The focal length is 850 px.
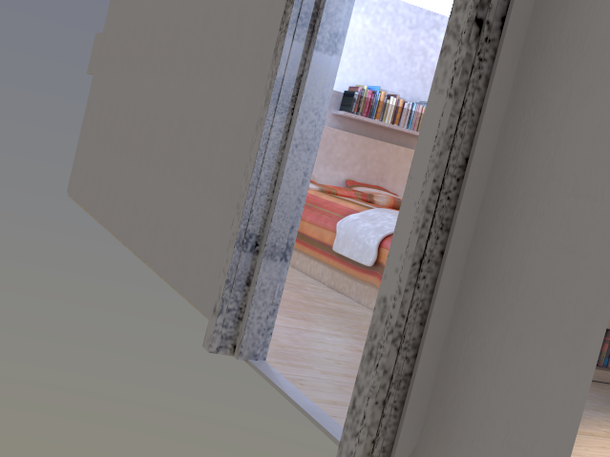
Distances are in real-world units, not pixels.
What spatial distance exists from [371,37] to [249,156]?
15.8 feet

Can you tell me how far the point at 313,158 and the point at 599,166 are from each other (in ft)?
4.03

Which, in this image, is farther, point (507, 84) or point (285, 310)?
point (285, 310)

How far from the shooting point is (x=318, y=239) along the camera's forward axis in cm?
496

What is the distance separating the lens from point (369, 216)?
185 inches

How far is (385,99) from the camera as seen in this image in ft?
23.6

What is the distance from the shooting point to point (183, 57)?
4229 mm

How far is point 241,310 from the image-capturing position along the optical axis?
272cm

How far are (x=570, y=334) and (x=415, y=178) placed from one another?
46cm

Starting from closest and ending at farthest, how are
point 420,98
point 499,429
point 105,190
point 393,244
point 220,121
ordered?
point 499,429 → point 393,244 → point 220,121 → point 105,190 → point 420,98

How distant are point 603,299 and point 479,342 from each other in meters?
0.34

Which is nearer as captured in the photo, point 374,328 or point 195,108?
point 374,328

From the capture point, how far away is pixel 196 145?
12.4 feet

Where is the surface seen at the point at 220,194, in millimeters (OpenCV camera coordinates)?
(-342, -138, 3386)

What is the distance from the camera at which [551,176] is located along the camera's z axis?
67.3 inches

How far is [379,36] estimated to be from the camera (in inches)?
287

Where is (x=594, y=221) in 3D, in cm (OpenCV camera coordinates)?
(53, -1, 159)

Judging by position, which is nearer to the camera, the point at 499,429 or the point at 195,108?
the point at 499,429

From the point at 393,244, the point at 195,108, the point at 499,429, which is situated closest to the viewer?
the point at 499,429

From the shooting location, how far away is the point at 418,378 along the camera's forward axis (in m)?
1.90

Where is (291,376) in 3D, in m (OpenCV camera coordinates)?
(-0.04, 0.46, 2.65)

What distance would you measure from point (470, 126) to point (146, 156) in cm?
290

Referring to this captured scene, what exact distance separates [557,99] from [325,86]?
1046 mm
